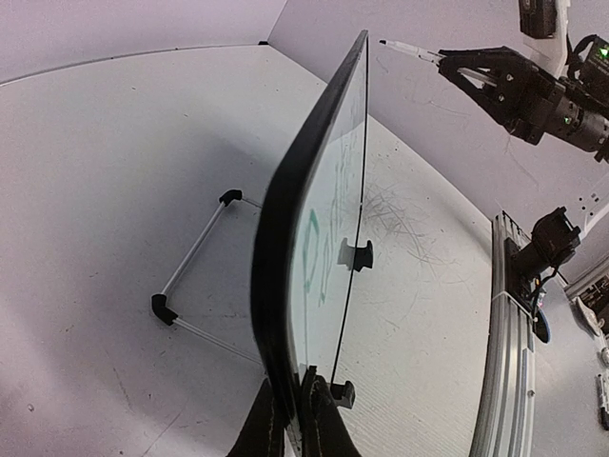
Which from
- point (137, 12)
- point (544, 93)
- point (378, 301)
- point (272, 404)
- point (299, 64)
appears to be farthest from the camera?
point (299, 64)

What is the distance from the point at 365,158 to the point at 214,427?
0.465 metres

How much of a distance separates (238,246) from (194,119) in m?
0.201

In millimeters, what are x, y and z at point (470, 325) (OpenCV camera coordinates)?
(236, 139, 381)

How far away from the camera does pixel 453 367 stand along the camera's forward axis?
318 millimetres

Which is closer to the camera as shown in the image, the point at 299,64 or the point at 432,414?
the point at 432,414

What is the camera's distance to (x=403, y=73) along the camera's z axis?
2.162ft

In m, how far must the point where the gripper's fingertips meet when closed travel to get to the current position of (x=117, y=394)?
0.154

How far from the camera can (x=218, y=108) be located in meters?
0.442

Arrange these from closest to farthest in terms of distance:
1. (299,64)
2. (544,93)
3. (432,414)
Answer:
1. (544,93)
2. (432,414)
3. (299,64)

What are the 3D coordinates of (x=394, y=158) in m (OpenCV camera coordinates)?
(0.190, -0.123, 0.601)

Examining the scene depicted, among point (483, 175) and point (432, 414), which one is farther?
point (483, 175)

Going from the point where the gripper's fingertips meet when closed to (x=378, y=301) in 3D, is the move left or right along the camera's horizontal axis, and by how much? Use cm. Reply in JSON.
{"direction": "right", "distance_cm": 8.7}

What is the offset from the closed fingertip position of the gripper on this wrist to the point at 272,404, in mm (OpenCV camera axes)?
(-6, -6, -21)

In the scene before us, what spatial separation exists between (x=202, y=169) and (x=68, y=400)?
26.2cm

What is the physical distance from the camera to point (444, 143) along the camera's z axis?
0.679m

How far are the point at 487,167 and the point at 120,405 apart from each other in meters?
0.772

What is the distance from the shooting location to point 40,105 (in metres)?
0.289

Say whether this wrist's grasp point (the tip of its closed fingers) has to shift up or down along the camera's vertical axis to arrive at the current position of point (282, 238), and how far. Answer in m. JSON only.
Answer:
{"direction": "up", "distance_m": 0.049}

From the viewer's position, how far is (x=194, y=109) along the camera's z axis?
41.4 centimetres

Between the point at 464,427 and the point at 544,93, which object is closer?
the point at 544,93

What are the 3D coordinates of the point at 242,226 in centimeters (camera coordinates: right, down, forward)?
(-5.4, 0.4, 31.8)

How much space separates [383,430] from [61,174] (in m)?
0.377

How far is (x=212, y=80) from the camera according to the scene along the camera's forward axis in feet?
1.609

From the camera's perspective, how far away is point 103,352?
0.183 m

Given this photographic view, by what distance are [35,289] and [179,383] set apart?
5.03 inches

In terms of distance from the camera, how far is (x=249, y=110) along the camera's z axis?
47.4cm
